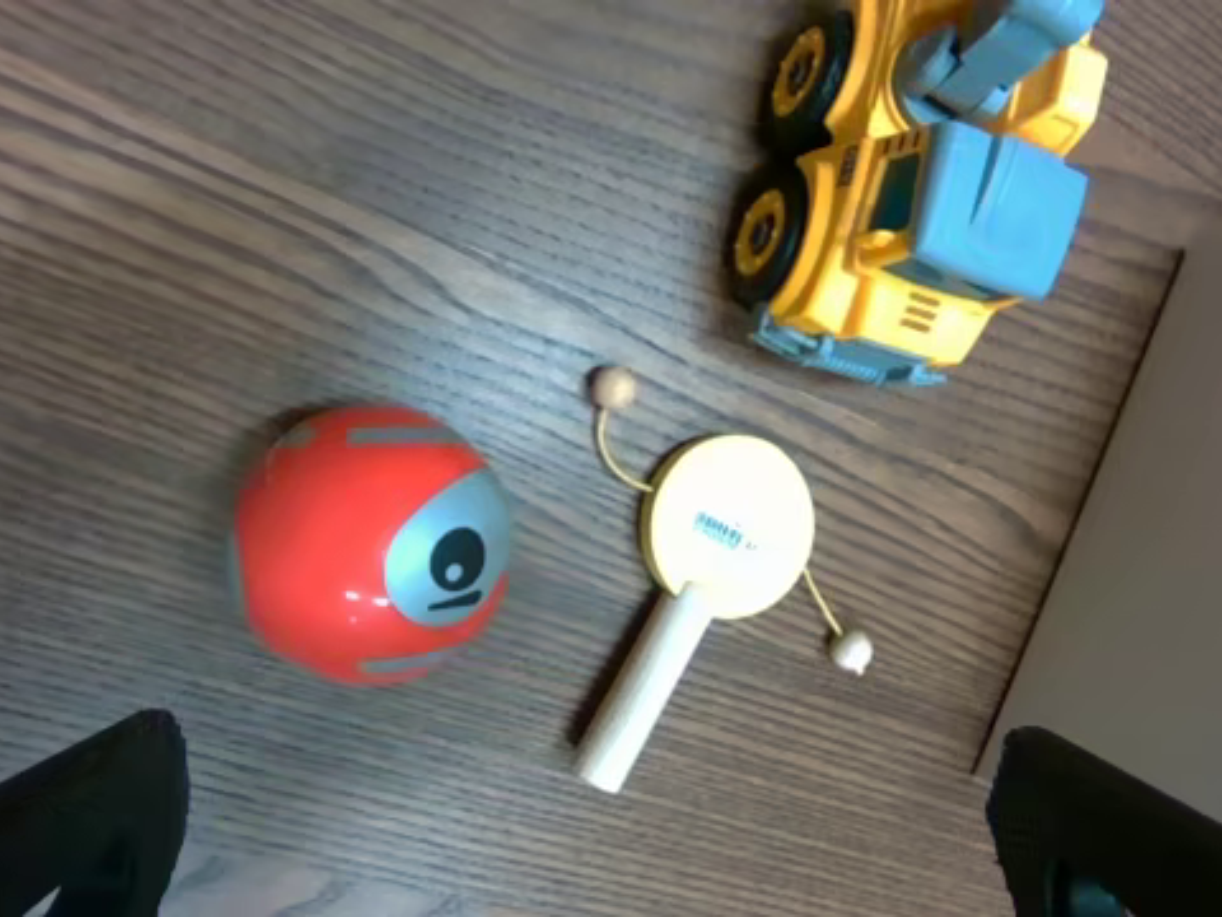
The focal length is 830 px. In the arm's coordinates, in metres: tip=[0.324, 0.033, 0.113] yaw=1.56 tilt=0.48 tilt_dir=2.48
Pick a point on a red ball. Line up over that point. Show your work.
Red ball: pixel (372, 520)
Spot straight below the gripper: (481, 600)
Offset right in the picture ≈ -0.021 m
Offset up in the picture ≈ 0.018 m
Picture right, in the arm's axes = (cos(yaw), sin(yaw)) = (cos(1.56), sin(1.56)) = (0.011, 1.000)
Picture up, in the arm's axes = (-sin(yaw), cos(yaw)) = (-1.000, 0.011)
Move = offset right × picture right + offset up × picture up = -0.021 × (0.011, 1.000) + 0.018 × (-1.000, 0.011) = (-0.018, -0.021) m
Target = tip + move = (0.324, 0.033) + (-0.018, -0.021) = (0.306, 0.012) m
Length of the move = √((-0.018)² + (-0.021)²) = 0.028 m
Already lined up (within 0.02 m)? 0.028 ≥ 0.02, so no
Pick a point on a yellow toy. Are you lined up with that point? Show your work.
Yellow toy: pixel (905, 230)
Spot straight below the gripper: (481, 600)
Offset right in the picture ≈ 0.088 m
Offset up in the picture ≈ 0.076 m
Picture right, in the arm's axes = (cos(yaw), sin(yaw)) = (cos(1.56), sin(1.56)) = (0.011, 1.000)
Picture up, in the arm's axes = (-sin(yaw), cos(yaw)) = (-1.000, 0.011)
Move = offset right × picture right + offset up × picture up = 0.088 × (0.011, 1.000) + 0.076 × (-1.000, 0.011) = (-0.075, 0.089) m
Target = tip + move = (0.324, 0.033) + (-0.075, 0.089) = (0.249, 0.122) m
Length of the move = √((-0.075)² + 0.089²) = 0.116 m
Lined up (within 0.02 m)? 0.116 ≥ 0.02, so no
